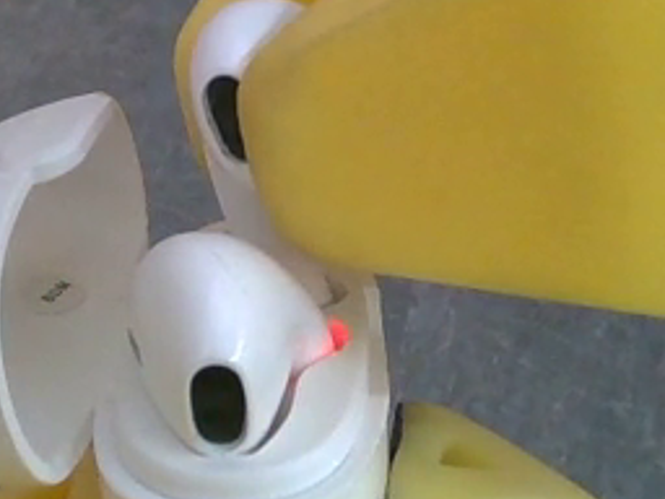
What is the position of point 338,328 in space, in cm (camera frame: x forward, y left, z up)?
(7.7, 0.0, -0.6)

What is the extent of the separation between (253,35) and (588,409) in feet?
1.788

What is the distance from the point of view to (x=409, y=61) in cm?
6.5

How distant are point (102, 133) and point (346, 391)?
31 millimetres

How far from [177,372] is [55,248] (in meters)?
0.021

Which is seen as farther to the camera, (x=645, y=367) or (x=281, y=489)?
(x=645, y=367)

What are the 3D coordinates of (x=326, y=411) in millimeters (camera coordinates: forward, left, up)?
(70, 1, -11)

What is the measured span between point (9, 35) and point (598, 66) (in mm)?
725

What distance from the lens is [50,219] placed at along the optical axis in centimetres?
8.0

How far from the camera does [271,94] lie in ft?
0.224

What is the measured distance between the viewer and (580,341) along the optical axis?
626mm

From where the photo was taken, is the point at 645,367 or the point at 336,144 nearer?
the point at 336,144

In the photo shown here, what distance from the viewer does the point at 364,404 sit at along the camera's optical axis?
74mm

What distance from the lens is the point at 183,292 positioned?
6.7 cm

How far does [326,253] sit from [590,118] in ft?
0.067

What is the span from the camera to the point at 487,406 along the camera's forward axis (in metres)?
0.574

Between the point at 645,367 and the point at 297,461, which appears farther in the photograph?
the point at 645,367

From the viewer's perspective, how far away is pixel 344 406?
7.2cm

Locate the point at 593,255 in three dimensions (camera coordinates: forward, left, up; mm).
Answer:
(69, -17, 0)

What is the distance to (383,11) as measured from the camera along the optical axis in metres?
0.064
